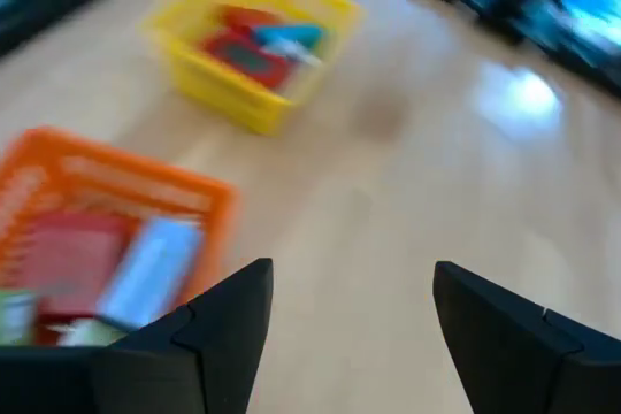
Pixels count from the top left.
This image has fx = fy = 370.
<question>if the hand moves 5.5 inches straight ahead, does it still fall short of the orange bin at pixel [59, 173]
a) No
b) Yes</question>
<answer>a) No</answer>
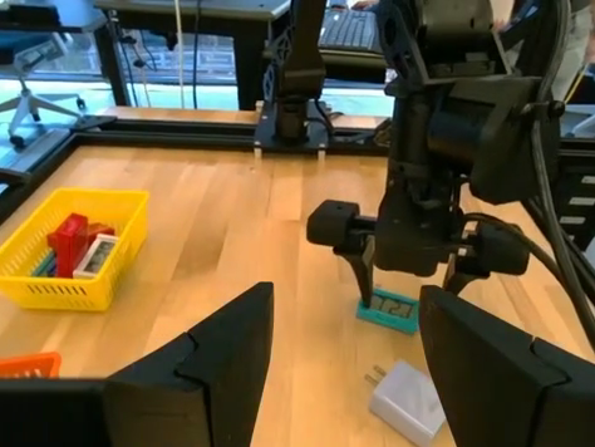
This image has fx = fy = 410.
<question>if the hand moves 8 inches straight ahead, does it still fall short of the red block at pixel [68, 240]
a) Yes
b) No</question>
<answer>a) Yes</answer>
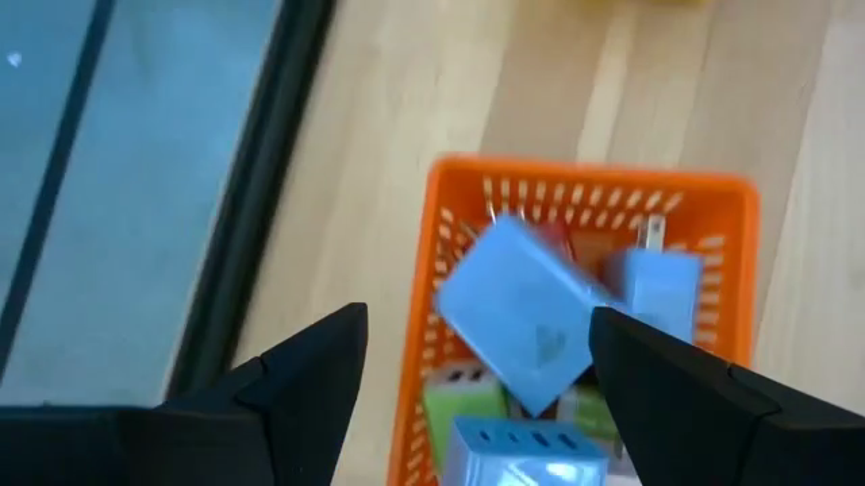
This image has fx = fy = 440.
<question>if the hand moves 7 inches straight ahead, does it still fall short of the orange bin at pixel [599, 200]
a) No
b) Yes</question>
<answer>a) No</answer>
